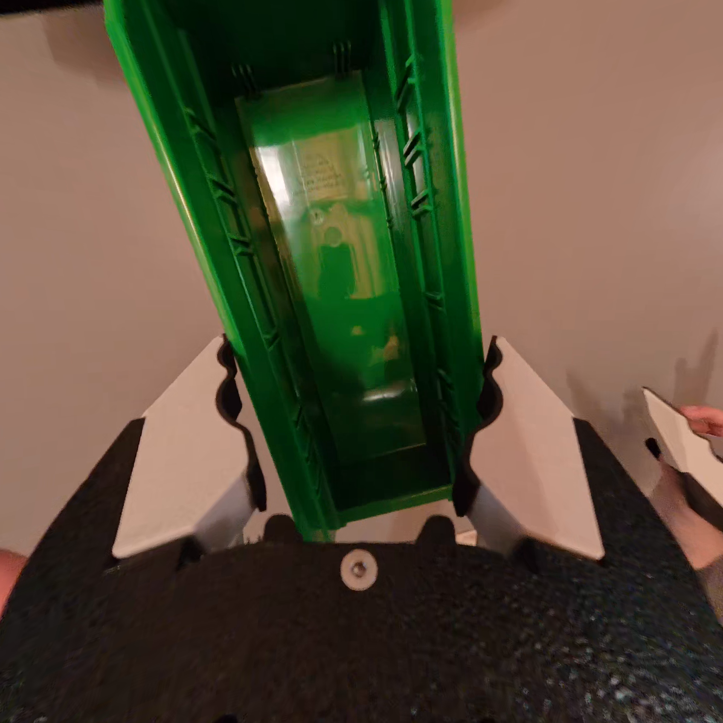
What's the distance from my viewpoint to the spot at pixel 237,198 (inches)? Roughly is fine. 6
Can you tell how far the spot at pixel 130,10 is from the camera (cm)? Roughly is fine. 10
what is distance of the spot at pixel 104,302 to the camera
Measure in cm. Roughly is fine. 29
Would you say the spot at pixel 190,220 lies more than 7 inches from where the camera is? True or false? False.
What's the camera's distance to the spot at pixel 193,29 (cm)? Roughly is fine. 13
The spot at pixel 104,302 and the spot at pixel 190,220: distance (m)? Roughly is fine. 0.26
